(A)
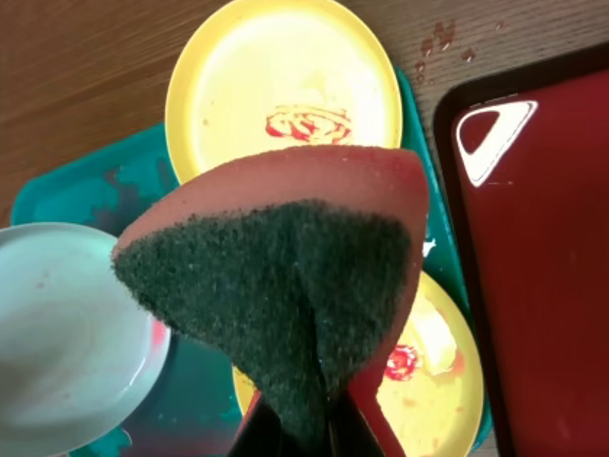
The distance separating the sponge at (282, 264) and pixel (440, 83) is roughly 28.7 cm.
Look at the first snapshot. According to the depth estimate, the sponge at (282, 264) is 7.7 cm from the camera.
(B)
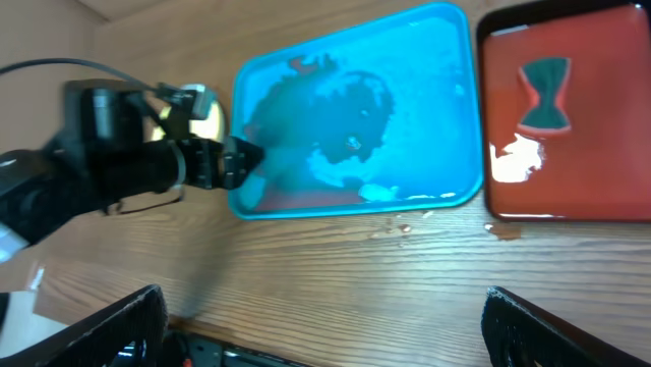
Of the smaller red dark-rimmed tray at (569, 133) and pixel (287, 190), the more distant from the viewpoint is pixel (287, 190).
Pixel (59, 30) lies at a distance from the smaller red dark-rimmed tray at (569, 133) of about 117.0 cm.
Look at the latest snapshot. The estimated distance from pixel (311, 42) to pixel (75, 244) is 73.5 cm.
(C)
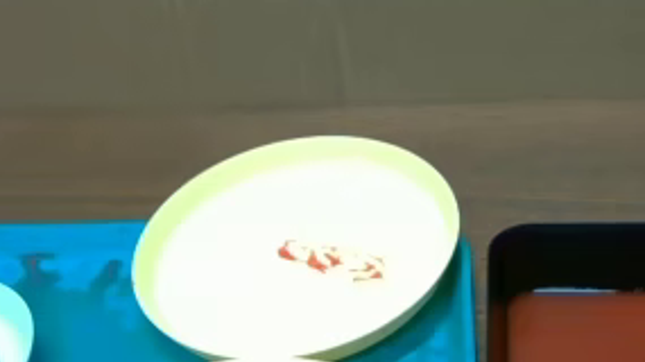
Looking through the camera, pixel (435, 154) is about 55.2 cm away.
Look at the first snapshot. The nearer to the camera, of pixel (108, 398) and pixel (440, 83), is pixel (440, 83).
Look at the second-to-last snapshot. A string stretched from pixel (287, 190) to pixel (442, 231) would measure 25.0 cm.
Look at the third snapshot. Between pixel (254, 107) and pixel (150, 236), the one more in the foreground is pixel (150, 236).
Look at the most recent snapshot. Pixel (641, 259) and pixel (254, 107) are 40.3 cm apart.
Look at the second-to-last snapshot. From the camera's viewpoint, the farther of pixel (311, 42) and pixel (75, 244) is pixel (75, 244).
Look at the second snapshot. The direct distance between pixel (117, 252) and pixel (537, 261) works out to 77.6 cm.
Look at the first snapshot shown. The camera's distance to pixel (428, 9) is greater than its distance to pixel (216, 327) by 24.7 cm.
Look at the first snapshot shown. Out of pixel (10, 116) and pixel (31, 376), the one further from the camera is pixel (10, 116).
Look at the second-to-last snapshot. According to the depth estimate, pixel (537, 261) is 37.5 cm from the camera.
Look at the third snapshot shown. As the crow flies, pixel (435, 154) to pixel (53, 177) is 30.9 cm.
